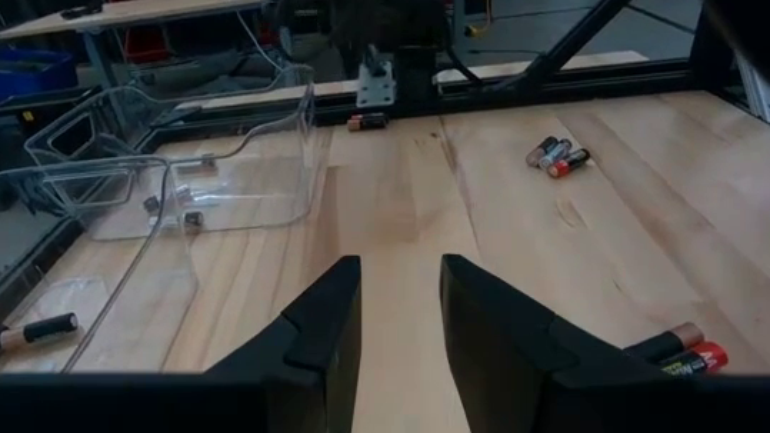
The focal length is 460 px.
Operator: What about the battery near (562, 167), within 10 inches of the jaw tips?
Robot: No
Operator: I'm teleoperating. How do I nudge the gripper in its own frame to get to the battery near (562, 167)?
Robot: Right: 7.4 inches, then down: 2.8 inches, then forward: 12.9 inches
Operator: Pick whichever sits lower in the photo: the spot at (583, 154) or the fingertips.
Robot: The fingertips
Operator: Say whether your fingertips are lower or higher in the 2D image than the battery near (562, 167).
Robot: Lower
